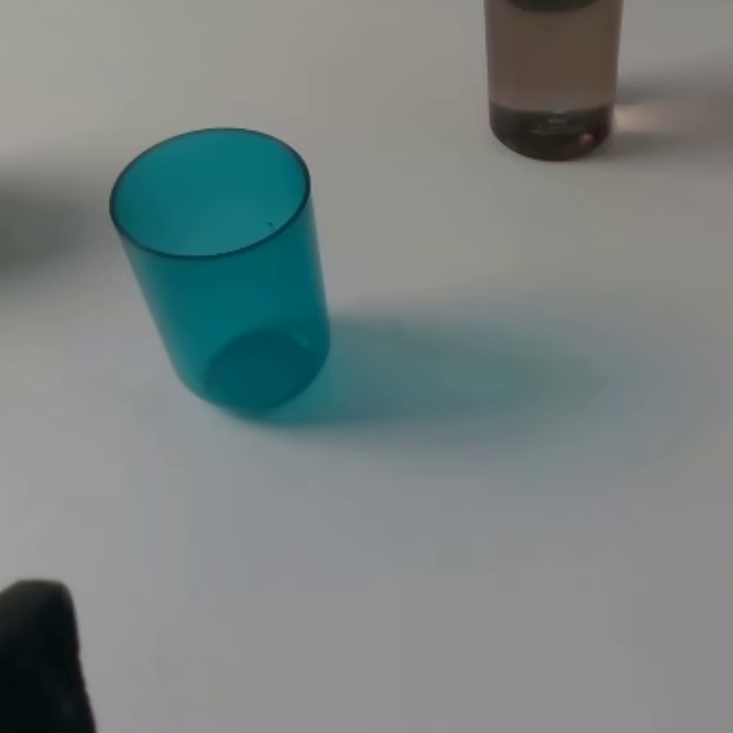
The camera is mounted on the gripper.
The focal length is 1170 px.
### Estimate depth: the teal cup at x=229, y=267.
That's 0.396 m.

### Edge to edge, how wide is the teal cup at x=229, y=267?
About 0.064 m.

